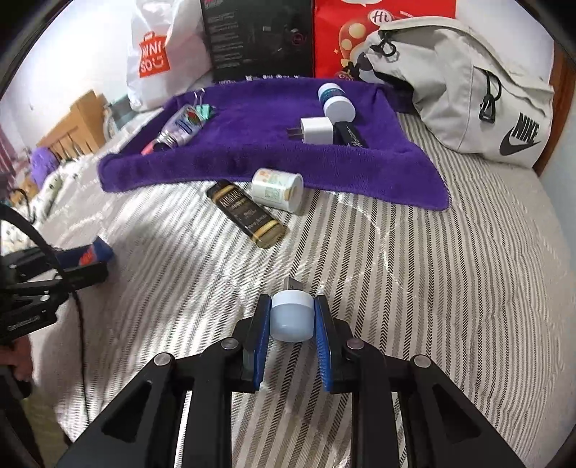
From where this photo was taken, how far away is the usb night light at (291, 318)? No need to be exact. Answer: Somewhere near 10 cm.
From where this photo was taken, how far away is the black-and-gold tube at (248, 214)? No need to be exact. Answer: Somewhere near 16 cm.
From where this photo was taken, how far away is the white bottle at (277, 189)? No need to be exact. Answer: Somewhere near 15 cm.
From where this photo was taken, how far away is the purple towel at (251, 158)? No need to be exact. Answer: Somewhere near 17 cm.
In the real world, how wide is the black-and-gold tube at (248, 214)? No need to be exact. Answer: 2 cm wide.
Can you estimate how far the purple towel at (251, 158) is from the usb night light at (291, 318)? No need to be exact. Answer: It comes to 13 cm.
